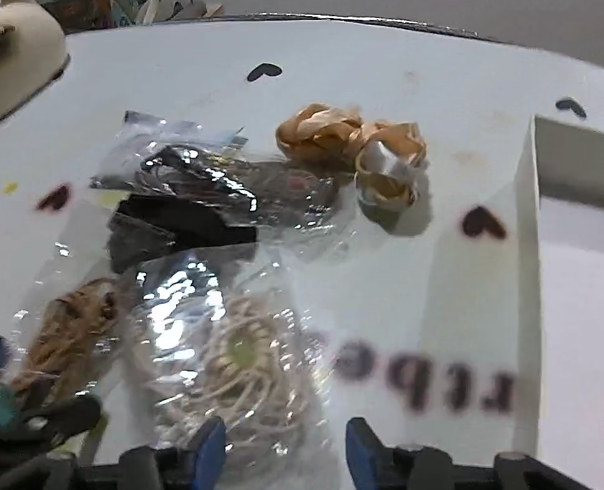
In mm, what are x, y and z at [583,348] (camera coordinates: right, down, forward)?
(145, 48, 202)

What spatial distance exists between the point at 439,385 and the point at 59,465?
0.564 ft

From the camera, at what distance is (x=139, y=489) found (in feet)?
0.224

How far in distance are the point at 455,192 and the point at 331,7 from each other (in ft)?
2.989

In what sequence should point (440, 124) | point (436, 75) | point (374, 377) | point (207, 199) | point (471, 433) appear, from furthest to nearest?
point (436, 75) > point (440, 124) > point (207, 199) > point (374, 377) > point (471, 433)

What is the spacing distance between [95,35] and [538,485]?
61.1cm

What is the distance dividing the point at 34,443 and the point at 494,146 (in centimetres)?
31.9

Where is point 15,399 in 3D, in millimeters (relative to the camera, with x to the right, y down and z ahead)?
(-148, 75, 196)

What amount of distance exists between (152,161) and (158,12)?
0.852 m

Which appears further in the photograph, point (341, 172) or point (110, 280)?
point (341, 172)

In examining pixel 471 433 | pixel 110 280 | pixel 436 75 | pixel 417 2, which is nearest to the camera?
pixel 471 433

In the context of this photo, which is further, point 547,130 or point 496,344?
point 547,130

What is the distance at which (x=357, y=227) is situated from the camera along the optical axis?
0.867 ft

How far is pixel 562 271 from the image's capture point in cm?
23.1

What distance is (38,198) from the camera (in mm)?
315

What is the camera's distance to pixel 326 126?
268 mm

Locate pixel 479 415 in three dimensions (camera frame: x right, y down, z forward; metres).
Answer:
(0.083, 0.076, 0.191)

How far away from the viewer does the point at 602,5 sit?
30.03 inches

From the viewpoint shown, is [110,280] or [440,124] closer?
[110,280]

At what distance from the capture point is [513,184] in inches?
10.93

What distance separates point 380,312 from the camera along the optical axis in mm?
229

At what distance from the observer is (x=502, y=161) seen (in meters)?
0.291

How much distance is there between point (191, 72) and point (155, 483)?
15.39 inches
